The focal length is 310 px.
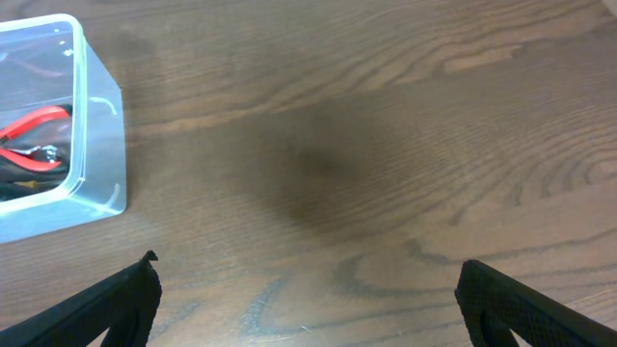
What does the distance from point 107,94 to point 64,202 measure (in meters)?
0.139

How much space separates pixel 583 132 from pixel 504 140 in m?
0.096

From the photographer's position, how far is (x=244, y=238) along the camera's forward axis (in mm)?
312

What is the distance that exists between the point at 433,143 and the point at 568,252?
0.169 m

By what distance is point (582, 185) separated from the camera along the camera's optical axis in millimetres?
335

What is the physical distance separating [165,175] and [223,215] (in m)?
0.080

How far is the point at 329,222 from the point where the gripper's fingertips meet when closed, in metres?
0.226

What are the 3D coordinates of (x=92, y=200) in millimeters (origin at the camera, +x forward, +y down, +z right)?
(264, 24, -182)

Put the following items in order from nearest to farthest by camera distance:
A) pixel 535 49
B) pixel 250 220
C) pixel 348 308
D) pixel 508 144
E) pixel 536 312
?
1. pixel 536 312
2. pixel 348 308
3. pixel 250 220
4. pixel 508 144
5. pixel 535 49

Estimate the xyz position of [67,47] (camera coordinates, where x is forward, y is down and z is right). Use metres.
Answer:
(0.306, -0.123, -0.235)

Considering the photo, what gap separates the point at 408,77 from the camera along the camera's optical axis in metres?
0.387

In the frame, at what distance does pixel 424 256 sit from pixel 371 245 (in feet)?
0.173

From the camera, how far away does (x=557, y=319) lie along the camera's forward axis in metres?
0.062

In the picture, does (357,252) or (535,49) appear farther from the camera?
(535,49)

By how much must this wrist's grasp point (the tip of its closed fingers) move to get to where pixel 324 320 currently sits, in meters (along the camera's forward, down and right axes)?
(0.190, 0.101, 0.017)

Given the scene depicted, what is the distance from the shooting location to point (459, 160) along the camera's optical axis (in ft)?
1.133

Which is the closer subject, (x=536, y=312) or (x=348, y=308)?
(x=536, y=312)

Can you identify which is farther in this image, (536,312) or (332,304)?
(332,304)

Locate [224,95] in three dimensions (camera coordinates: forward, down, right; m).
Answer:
(0.375, -0.092, -0.098)

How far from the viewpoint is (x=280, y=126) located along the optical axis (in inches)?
14.16

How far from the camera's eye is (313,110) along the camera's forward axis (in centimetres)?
36.9

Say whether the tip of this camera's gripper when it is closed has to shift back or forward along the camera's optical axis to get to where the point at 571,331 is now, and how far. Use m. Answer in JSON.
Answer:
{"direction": "back", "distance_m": 0.035}

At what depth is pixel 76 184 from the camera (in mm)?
233

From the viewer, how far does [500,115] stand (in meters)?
0.368

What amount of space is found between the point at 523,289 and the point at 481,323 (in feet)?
0.054

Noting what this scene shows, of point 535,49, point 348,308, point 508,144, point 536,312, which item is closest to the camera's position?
point 536,312

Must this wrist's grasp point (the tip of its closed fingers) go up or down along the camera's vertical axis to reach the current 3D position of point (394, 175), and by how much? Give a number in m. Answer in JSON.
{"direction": "up", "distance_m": 0.031}
